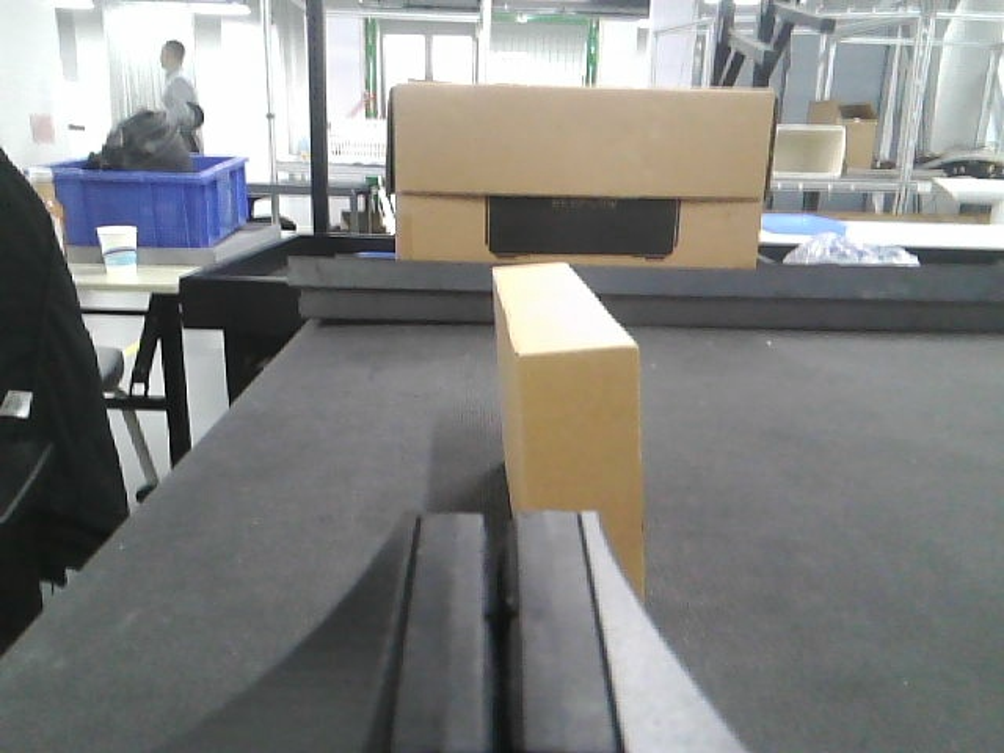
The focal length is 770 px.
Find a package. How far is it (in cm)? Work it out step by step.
Pixel: (507, 173)
Edge pixels: (391, 171), (766, 178)
Apparent size = sqrt((766 - 391)^2 + (178 - 171)^2) = 375 px
Real size ≈ 48.2 cm
Distance = focal length * real size / apparent size = 770 * 48.2 / 375 = 99.0 cm
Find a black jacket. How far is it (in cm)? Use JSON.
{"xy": [47, 349], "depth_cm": 96.2}
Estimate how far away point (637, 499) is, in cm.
35.2
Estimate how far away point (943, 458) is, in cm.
59.3
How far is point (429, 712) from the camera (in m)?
0.07
